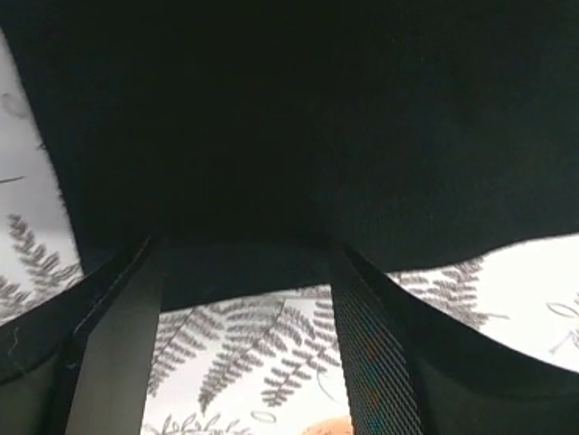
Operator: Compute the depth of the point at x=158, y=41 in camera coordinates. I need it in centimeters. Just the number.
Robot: 12.4
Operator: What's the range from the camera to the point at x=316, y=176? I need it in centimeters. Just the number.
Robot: 14.8
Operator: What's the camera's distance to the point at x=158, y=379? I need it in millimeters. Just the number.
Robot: 191
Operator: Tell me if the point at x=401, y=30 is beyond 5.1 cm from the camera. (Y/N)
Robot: Y
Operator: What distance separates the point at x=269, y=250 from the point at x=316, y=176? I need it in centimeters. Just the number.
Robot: 2.5
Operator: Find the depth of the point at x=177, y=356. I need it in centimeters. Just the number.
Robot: 18.5
